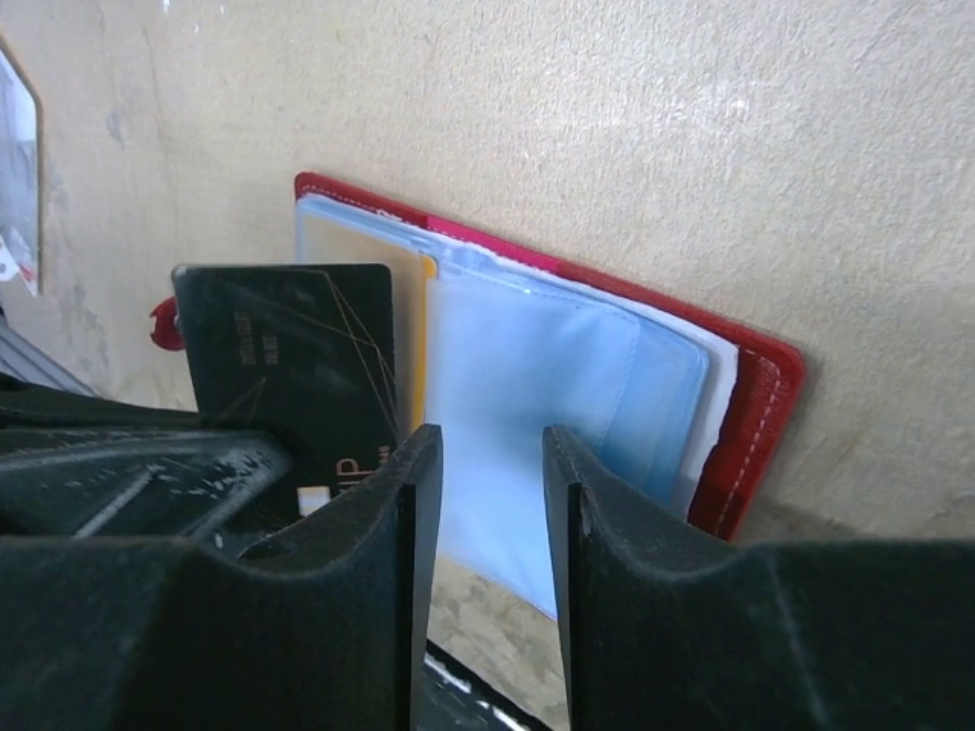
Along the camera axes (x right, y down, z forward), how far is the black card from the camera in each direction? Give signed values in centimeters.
(-5.7, -0.8, 16.3)
